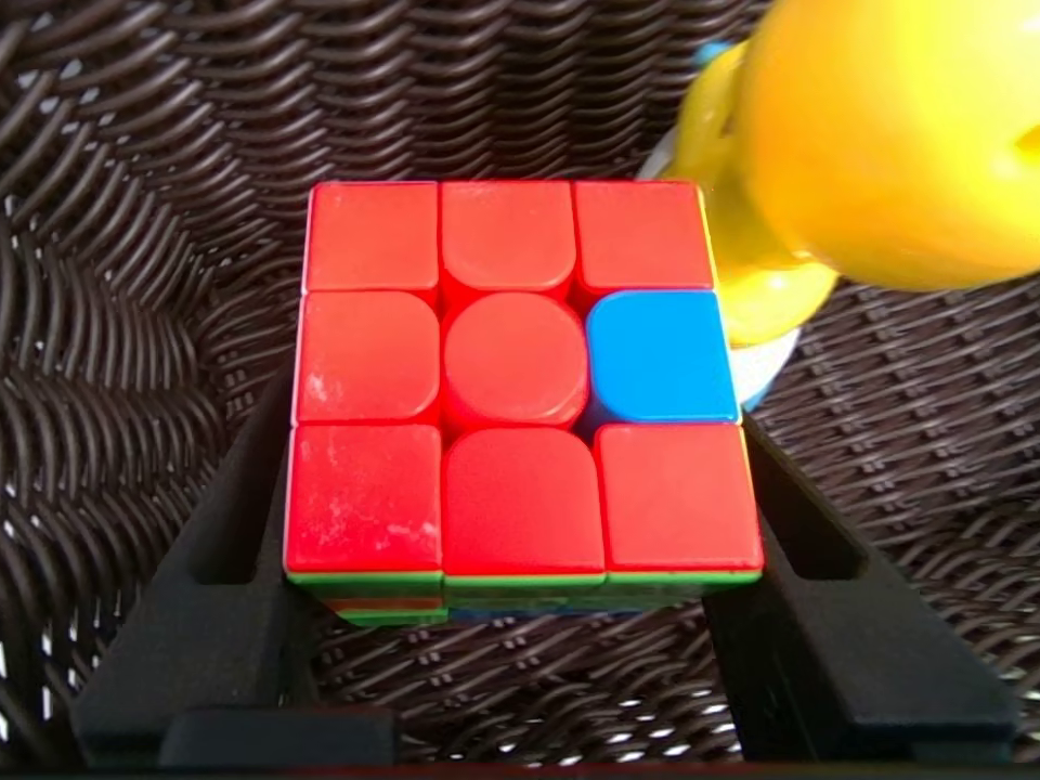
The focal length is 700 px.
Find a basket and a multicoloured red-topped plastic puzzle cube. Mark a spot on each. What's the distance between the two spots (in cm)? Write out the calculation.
Basket: pixel (37, 164), depth ≈ 11.5 cm
Multicoloured red-topped plastic puzzle cube: pixel (523, 483), depth ≈ 8.6 cm
Gap in the image plane ≈ 9.1 cm
Depth gap = 11.5 − 8.6 = 2.9 cm
Distance = √(gap in the image plane² + depth gap²) = √(9.1² + 2.9²) = 9.6 cm
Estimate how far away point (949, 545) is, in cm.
17.8
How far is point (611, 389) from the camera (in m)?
0.091
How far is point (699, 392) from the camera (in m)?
0.091
